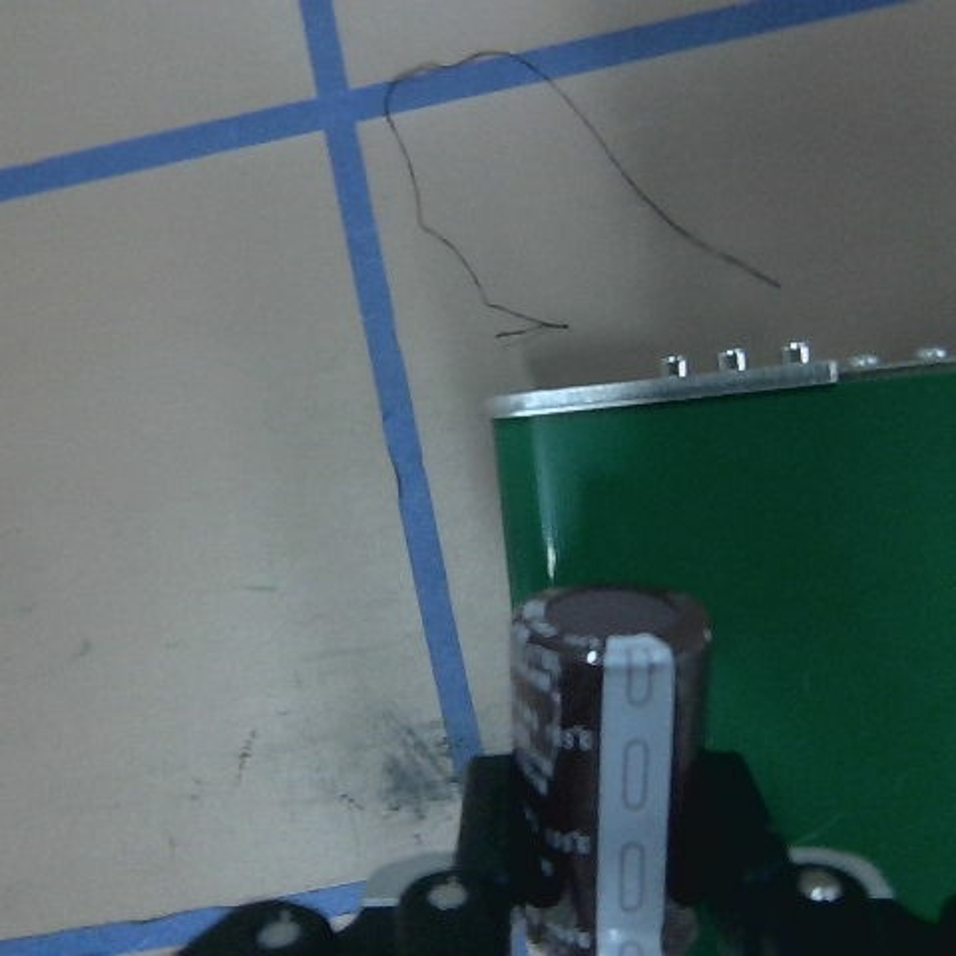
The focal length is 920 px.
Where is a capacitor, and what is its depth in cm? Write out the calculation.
Position in the image: (608, 658)
Edges: (518, 770), (690, 770)
Span in the image = 690 - 518 = 172 px
Real span: about 2.6 cm
Depth = focal length * real span / span in the image = 920 * 2.6 / 172 = 13.9 cm
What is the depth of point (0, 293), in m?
0.29
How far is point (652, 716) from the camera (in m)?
0.14
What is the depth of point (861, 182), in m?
0.28
